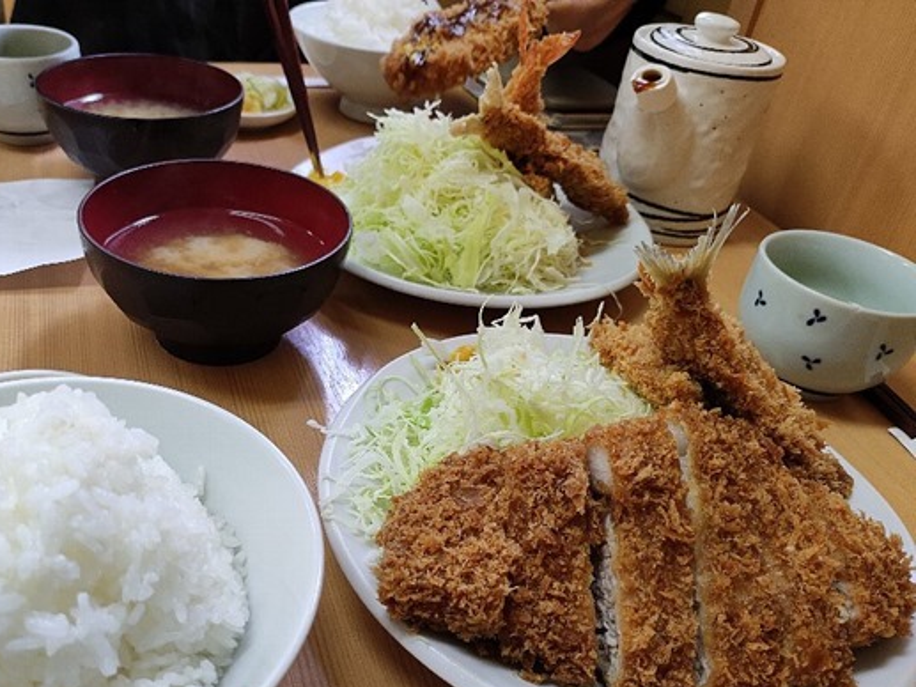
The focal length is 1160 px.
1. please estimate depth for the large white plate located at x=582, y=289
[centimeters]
65 centimeters
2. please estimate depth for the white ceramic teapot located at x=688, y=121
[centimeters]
70 centimeters
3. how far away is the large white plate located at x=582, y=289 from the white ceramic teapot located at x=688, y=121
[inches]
6 inches
